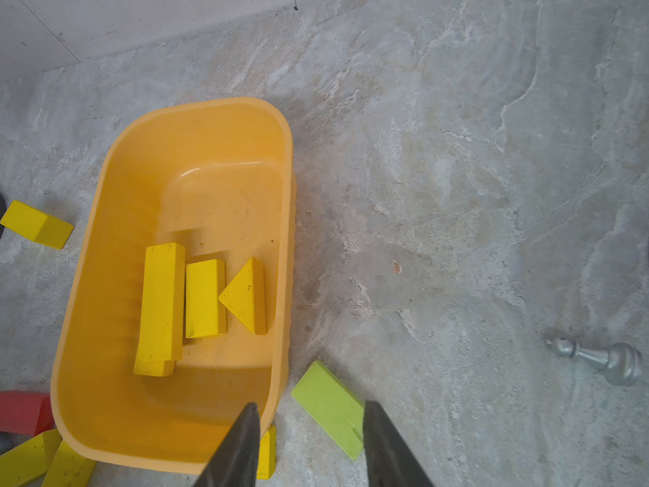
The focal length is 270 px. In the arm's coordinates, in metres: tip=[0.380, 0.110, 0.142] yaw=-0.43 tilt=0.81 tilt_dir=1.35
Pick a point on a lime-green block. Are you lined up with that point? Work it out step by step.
Lime-green block: pixel (327, 399)
Where the gripper would land if lowered vertically: (346, 383)
Offset right in the image ≈ -0.013 m
Offset up in the image ≈ -0.009 m
Image right, in the arm's axes = (cos(yaw), sin(yaw)) = (cos(-0.43), sin(-0.43)) = (0.909, -0.417)
Image up, in the arm's axes = (-sin(yaw), cos(yaw)) = (0.417, 0.909)
Move = offset right × image right + offset up × image up = -0.013 × (0.909, -0.417) + (-0.009) × (0.417, 0.909) = (-0.016, -0.003) m
Target = tip + move = (0.380, 0.110) + (-0.016, -0.003) = (0.364, 0.107) m
Distance to move = √((-0.016)² + (-0.003)²) = 0.016 m
Lined up (within 0.02 m)? 0.016 < 0.02, so yes
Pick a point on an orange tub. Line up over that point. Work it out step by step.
Orange tub: pixel (197, 183)
Where the gripper would land if lowered vertically: (346, 383)
Offset right in the image ≈ -0.148 m
Offset up in the image ≈ 0.175 m
Image right, in the arm's axes = (cos(yaw), sin(yaw)) = (cos(-0.43), sin(-0.43)) = (0.909, -0.417)
Image up, in the arm's axes = (-sin(yaw), cos(yaw)) = (0.417, 0.909)
Move = offset right × image right + offset up × image up = -0.148 × (0.909, -0.417) + 0.175 × (0.417, 0.909) = (-0.062, 0.221) m
Target = tip + move = (0.380, 0.110) + (-0.062, 0.221) = (0.318, 0.331) m
Distance to move = √((-0.062)² + 0.221²) = 0.230 m
Lined up before the move (within 0.02 m)? 0.230 ≥ 0.02, so no
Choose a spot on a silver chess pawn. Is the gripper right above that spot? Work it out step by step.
Silver chess pawn: pixel (619, 359)
Where the gripper would land if lowered vertically: (346, 383)
Offset right in the image ≈ 0.168 m
Offset up in the image ≈ 0.019 m
Image right, in the arm's axes = (cos(yaw), sin(yaw)) = (cos(-0.43), sin(-0.43)) = (0.909, -0.417)
Image up, in the arm's axes = (-sin(yaw), cos(yaw)) = (0.417, 0.909)
Move = offset right × image right + offset up × image up = 0.168 × (0.909, -0.417) + 0.019 × (0.417, 0.909) = (0.161, -0.053) m
Target = tip + move = (0.380, 0.110) + (0.161, -0.053) = (0.541, 0.057) m
Distance to move = √(0.161² + (-0.053)²) = 0.169 m
Lined up (within 0.02 m)? 0.169 ≥ 0.02, so no
